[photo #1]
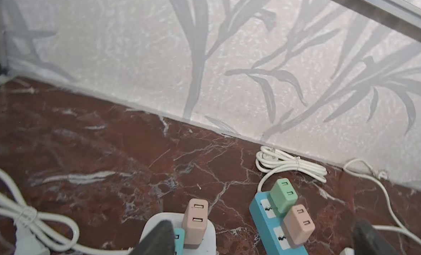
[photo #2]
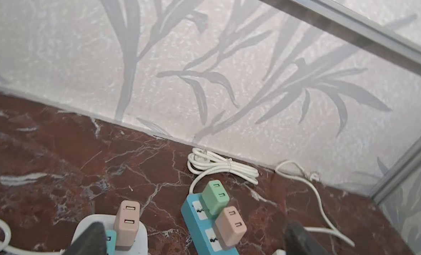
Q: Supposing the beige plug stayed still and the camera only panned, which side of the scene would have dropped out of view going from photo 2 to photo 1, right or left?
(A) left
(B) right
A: B
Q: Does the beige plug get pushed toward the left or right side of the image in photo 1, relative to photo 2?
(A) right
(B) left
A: A
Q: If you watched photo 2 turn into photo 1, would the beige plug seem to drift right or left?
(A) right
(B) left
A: A
